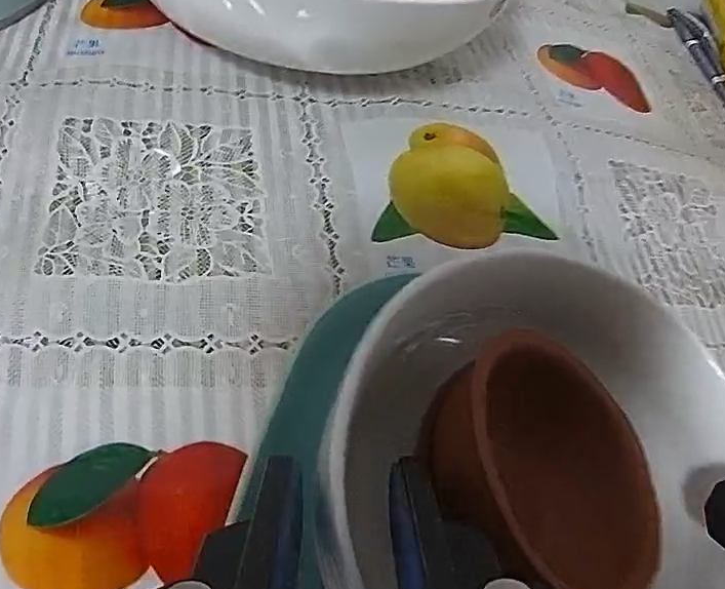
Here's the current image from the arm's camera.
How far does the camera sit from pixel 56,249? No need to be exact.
19 cm, roughly.
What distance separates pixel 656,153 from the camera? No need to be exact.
Approximately 32 cm.
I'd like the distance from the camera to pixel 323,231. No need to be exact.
23 cm from the camera.
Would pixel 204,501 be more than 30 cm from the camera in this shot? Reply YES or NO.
NO
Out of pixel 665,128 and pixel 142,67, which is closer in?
The nearer one is pixel 142,67.
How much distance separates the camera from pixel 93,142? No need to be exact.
It's 22 cm away.
